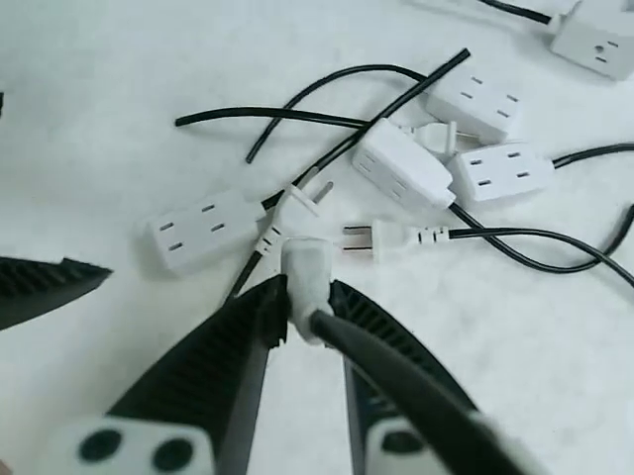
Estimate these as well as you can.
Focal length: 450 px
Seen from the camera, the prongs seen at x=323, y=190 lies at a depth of twenty-five centimetres.
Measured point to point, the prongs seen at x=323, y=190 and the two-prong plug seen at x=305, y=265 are twelve centimetres apart.
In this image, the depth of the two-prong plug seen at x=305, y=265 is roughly thirteen centimetres.
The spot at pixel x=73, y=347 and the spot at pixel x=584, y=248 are twenty-six centimetres apart.
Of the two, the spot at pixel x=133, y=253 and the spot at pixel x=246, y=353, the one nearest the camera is the spot at pixel x=246, y=353.
